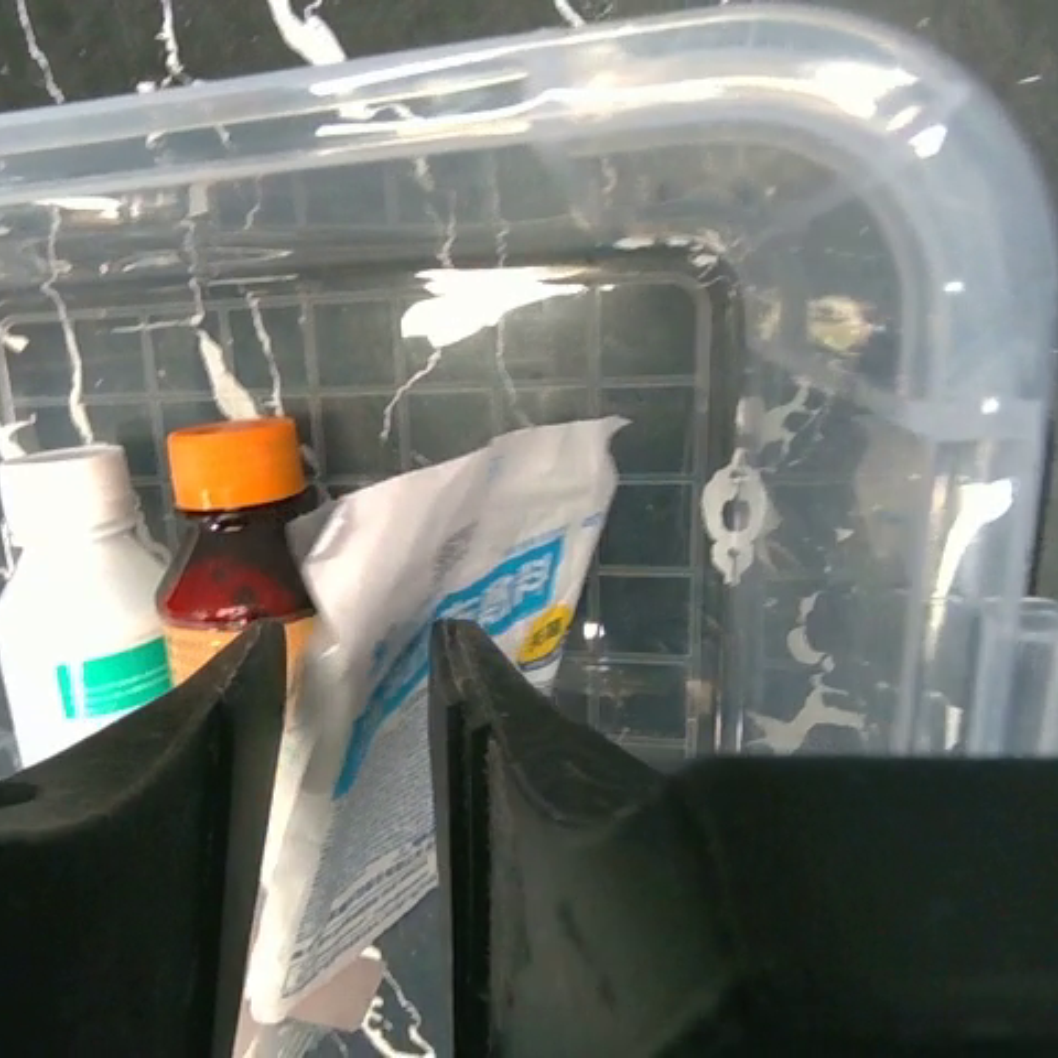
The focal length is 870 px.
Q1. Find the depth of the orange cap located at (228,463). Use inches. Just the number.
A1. 7.1

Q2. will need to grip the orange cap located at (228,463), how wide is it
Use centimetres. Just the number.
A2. 1.8

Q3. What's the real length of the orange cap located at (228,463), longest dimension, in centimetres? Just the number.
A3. 2.7

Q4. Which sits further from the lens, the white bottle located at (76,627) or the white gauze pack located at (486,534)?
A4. white bottle

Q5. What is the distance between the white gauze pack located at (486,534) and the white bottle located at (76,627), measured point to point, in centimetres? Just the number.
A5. 9.9

